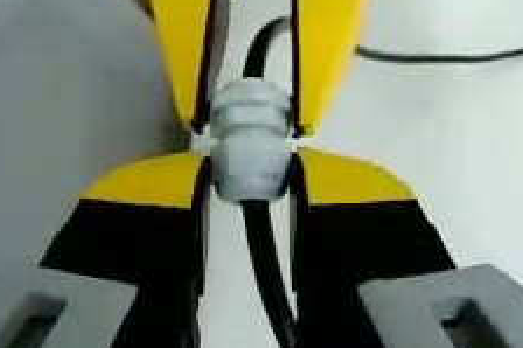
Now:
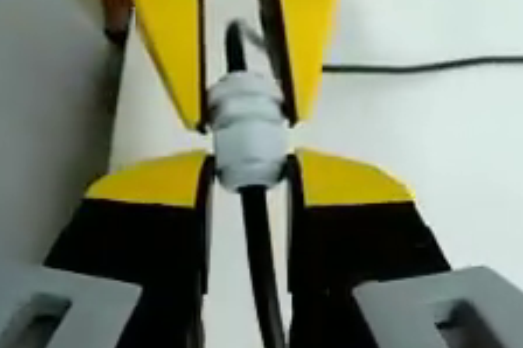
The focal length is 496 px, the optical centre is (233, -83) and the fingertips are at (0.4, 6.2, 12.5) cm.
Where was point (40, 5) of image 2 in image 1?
[112, 32]
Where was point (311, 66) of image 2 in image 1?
[328, 72]
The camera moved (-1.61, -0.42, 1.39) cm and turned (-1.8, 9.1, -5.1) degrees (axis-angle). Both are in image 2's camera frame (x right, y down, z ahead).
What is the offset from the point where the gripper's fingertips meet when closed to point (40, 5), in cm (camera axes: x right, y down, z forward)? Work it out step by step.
Match in image 1: (112, 32)
Lens distortion: too large to triangulate
Estimated depth ≈ 32.9 cm
Right of the camera ≈ -13.7 cm
Down from the camera ≈ 6.3 cm
From the fingertips = (right, down, depth) - fingertips = (-13.7, 6.3, 32.9) - (0.4, 6.2, 12.5) = (-14.1, 0.1, 20.4) cm
Would closing now pinch that exact spot? no
